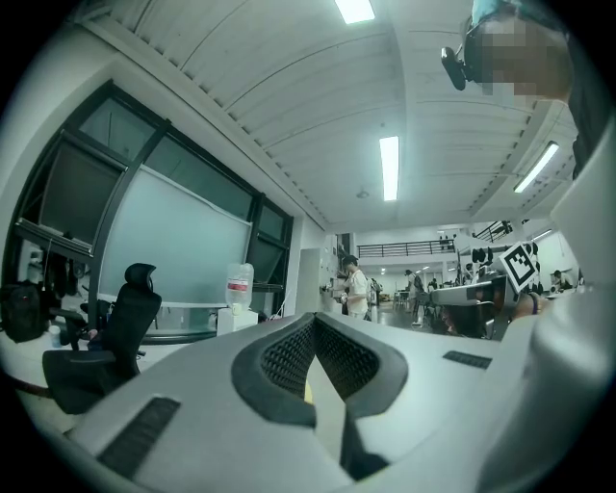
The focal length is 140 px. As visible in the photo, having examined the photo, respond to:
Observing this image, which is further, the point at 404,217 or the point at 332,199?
the point at 404,217

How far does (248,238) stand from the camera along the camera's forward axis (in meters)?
2.090

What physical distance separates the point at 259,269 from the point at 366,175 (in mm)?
2384

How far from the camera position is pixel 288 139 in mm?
1632

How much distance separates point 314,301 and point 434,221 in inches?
129.90

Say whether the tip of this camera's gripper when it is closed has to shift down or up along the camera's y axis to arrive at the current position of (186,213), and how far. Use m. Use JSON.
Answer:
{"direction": "up", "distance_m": 0.409}

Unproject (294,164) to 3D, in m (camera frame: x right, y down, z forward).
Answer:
(-0.252, -1.244, 2.055)

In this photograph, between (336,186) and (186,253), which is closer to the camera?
(186,253)

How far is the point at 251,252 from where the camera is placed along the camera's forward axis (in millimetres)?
2029

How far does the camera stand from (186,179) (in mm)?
1332

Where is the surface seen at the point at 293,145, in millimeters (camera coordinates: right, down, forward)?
(-234, -1339, 1732)

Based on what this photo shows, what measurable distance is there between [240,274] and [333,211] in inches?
101.97

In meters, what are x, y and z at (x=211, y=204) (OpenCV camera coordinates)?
(-1.223, -0.505, 1.566)

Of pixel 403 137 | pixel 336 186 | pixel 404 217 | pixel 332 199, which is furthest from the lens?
pixel 404 217

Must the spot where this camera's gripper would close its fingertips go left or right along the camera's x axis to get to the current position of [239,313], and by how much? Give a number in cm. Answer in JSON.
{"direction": "left", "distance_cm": 65.7}

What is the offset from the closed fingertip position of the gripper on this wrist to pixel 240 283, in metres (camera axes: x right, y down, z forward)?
(-0.680, 0.311, 1.183)

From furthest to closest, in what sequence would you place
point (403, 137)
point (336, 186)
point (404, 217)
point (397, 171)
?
point (404, 217) → point (336, 186) → point (397, 171) → point (403, 137)

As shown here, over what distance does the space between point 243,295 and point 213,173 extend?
5.390ft

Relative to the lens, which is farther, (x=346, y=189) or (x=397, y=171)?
(x=346, y=189)

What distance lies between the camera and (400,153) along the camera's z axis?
1489mm

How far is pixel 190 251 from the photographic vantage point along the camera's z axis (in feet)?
4.419

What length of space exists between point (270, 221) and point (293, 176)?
941mm

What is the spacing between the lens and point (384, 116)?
1186mm

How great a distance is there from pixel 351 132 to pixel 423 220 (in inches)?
109.10

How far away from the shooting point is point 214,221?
1627 mm

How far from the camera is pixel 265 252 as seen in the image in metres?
2.497

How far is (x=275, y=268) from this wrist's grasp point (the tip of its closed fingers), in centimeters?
281.9
